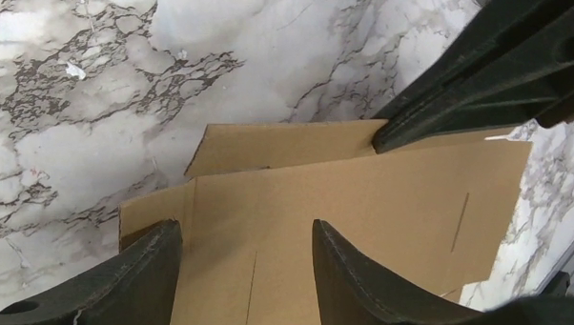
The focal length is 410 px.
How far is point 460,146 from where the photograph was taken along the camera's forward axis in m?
0.245

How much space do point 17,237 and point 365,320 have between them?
0.168 meters

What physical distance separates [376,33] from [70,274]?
25.5 centimetres

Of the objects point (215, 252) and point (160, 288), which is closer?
point (160, 288)

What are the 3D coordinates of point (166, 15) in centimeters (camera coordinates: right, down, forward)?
(-6.2, -7.6, 21.2)

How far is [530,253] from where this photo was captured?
1.657 ft

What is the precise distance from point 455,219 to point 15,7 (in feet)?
0.869

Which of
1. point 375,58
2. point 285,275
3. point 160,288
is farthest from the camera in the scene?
point 375,58

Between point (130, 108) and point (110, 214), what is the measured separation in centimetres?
5.4

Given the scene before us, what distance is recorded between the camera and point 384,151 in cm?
19.5

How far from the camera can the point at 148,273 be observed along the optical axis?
0.331 feet

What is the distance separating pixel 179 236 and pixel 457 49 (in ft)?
0.426

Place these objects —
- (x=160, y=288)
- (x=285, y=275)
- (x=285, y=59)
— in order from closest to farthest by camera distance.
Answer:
(x=160, y=288)
(x=285, y=275)
(x=285, y=59)

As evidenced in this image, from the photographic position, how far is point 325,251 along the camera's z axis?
116mm

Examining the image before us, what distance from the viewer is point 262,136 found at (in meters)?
0.153

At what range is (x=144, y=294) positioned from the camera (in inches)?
3.83

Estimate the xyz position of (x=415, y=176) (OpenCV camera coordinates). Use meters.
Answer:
(0.070, 0.008, 0.230)

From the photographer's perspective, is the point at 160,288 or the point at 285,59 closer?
the point at 160,288

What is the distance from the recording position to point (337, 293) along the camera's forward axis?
0.099m

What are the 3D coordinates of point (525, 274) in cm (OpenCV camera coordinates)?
(28.5, 13.4, 50.2)

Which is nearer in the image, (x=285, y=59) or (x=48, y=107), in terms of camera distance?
(x=48, y=107)

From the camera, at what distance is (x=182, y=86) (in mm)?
220
